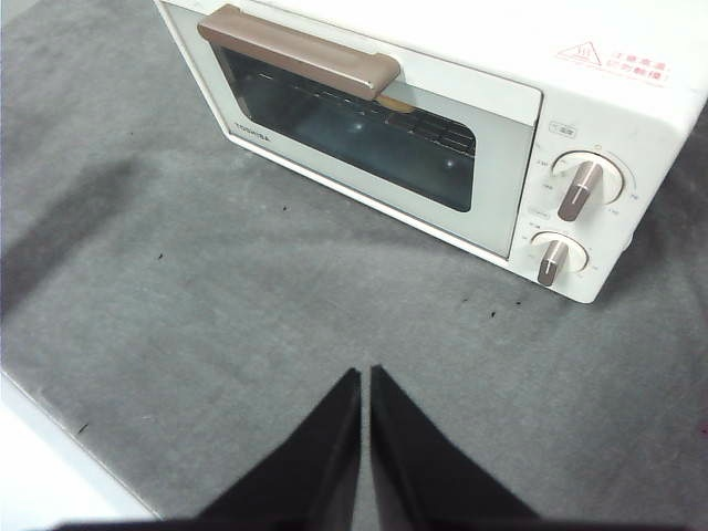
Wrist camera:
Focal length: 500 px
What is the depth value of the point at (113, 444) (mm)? 383 mm
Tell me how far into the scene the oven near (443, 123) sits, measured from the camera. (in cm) 30.7 cm
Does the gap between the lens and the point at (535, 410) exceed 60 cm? No
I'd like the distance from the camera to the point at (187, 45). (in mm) 408 mm
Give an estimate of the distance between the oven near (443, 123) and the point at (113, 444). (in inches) 13.3 in
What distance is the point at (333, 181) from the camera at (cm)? 45.6 cm
